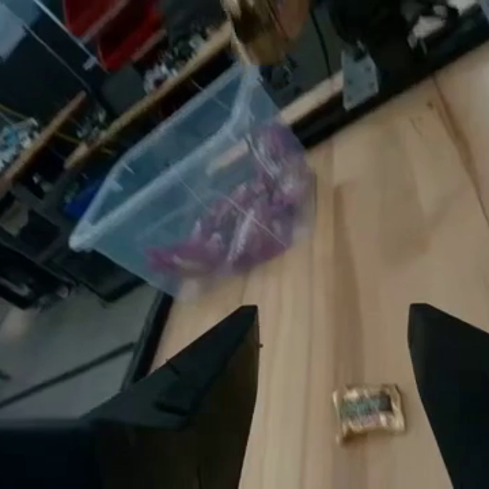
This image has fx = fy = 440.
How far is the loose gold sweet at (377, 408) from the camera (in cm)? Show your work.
Physical size ≈ 4.3 cm
Opposite edges: (338, 416), (400, 404)
Size in pixels = √((400 - 338)² + (416 - 404)²) = 63 px
Depth = focal length · physical size / size in pixels = 440 · 4.3 / 63 = 30.0 cm
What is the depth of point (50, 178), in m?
3.509
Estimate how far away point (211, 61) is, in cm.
255.7
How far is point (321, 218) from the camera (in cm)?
47.9
